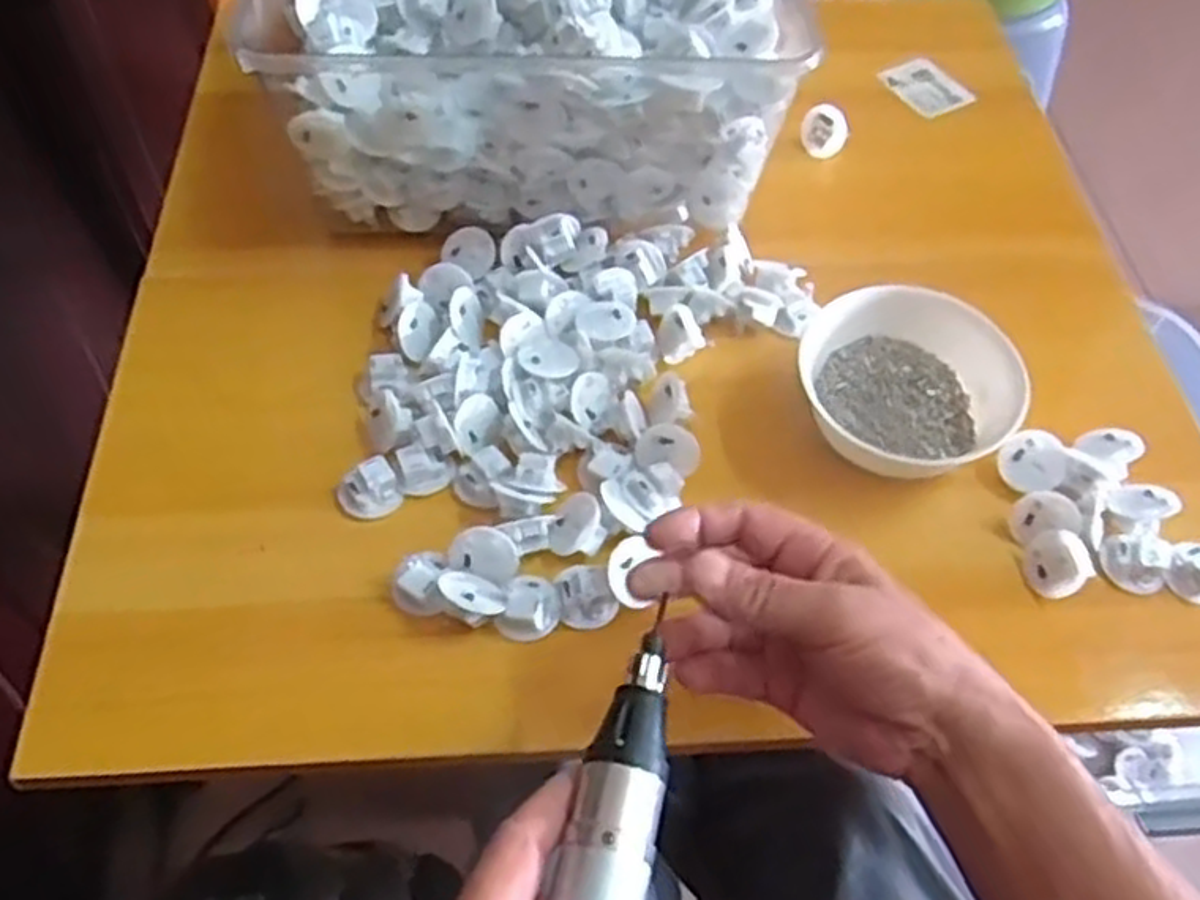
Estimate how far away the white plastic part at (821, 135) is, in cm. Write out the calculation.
Opposite edges: (824, 103), (824, 159)
Real span ≈ 3.9 cm
Span in pixels = 159 − 103 = 56 px
Focal length ≈ 1030 px
Depth = focal length × real span / span in pixels = 1030 × 3.9 / 56 = 71.7 cm
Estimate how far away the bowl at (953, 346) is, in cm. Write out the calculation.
Opposite edges: (801, 380), (1031, 382)
Real span ≈ 12.6 cm
Span in pixels = √((1031 − 801)² + (382 − 380)²) = 230 px
Depth = focal length × real span / span in pixels = 1030 × 12.6 / 230 = 56.4 cm
